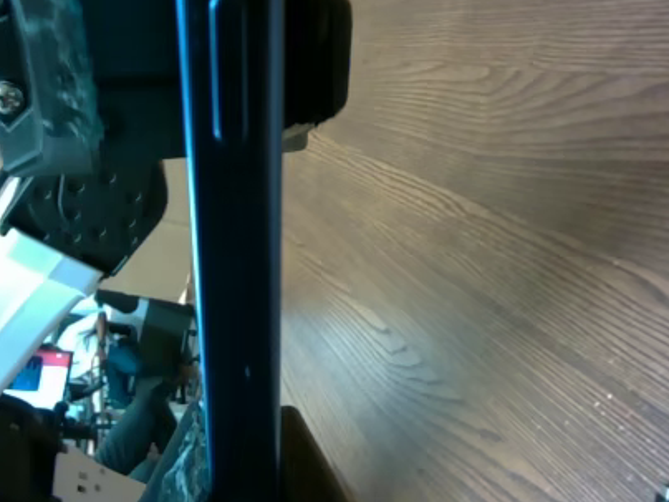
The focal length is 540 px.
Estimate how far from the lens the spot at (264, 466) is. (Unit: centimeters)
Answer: ~7.1 cm
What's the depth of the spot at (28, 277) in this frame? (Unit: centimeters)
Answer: ~22.5 cm
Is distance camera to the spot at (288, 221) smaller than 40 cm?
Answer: No
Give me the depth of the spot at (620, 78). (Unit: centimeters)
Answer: ~40.3 cm
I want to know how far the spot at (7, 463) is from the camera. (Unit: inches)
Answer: ~12.8 in
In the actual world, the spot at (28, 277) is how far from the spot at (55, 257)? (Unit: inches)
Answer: ~0.7 in
